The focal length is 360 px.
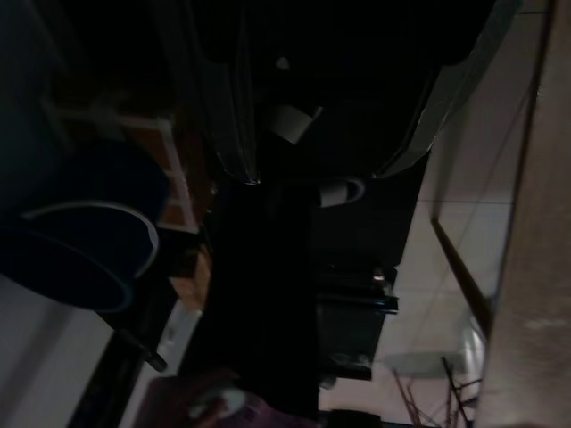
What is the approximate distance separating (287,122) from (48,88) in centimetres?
62.4

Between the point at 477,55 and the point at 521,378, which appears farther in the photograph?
the point at 521,378

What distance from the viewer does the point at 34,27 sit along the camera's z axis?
884 millimetres

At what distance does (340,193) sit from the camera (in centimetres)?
124.8

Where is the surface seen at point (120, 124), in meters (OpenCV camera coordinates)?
(-0.407, -0.227, 0.828)

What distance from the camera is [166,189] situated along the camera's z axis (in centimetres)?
92.8

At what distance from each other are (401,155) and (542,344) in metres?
0.375

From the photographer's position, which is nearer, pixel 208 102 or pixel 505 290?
pixel 208 102

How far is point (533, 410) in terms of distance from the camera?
0.480 metres

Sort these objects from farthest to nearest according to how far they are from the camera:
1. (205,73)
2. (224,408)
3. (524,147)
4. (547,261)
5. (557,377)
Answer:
1. (224,408)
2. (557,377)
3. (547,261)
4. (524,147)
5. (205,73)

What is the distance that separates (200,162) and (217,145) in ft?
3.218

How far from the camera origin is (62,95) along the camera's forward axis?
0.843 metres

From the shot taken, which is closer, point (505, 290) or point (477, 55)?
point (477, 55)

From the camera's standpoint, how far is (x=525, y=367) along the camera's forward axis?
39.8 cm

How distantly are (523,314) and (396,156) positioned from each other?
0.308 meters

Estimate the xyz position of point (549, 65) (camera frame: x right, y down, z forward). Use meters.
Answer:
(0.126, -0.075, 0.169)

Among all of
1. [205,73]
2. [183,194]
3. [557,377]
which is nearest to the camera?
[205,73]

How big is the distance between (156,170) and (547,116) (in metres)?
0.858

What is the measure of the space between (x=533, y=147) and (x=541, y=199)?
44 millimetres

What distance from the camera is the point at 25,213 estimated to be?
0.667 metres

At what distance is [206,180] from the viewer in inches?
42.57

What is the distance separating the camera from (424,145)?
0.308 feet

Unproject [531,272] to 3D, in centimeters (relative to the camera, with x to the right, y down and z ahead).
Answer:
(19.4, 4.3, 28.0)
